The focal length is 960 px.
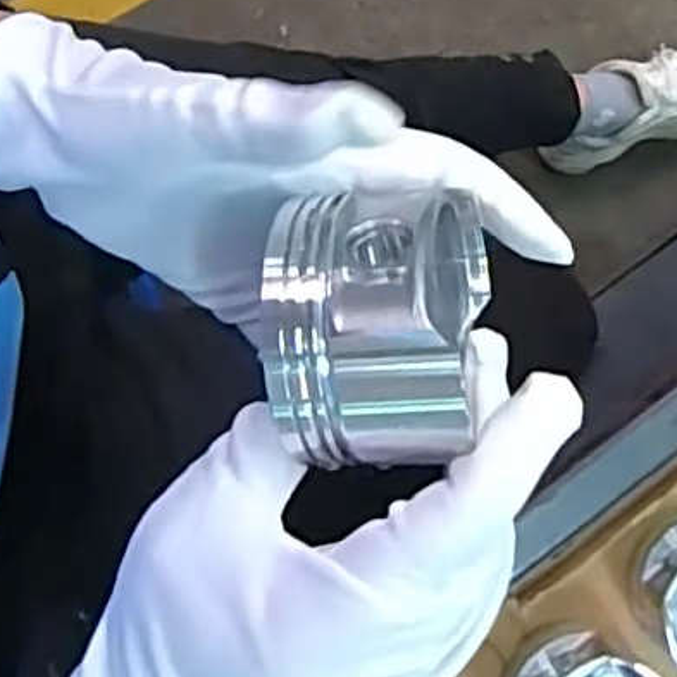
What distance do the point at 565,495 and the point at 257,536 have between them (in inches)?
6.69

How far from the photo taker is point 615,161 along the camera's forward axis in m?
1.051

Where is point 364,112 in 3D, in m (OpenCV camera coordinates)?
(0.006, -0.050, 0.207)

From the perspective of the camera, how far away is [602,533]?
1.372 feet

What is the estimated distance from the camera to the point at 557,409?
25.1cm

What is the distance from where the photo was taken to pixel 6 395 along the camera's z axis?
453 millimetres

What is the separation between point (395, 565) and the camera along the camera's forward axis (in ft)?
0.836

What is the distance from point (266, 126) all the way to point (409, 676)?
0.152 meters

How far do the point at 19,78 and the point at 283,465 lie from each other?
5.28 inches

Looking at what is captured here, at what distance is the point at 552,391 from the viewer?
25.0cm

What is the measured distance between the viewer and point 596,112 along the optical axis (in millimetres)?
941

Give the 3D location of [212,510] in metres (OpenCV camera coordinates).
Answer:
(-0.033, 0.044, 0.278)

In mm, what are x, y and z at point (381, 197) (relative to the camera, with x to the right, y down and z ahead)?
(13, -42, 278)

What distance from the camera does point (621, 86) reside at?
0.944 meters

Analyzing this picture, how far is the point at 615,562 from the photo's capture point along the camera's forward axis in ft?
1.676
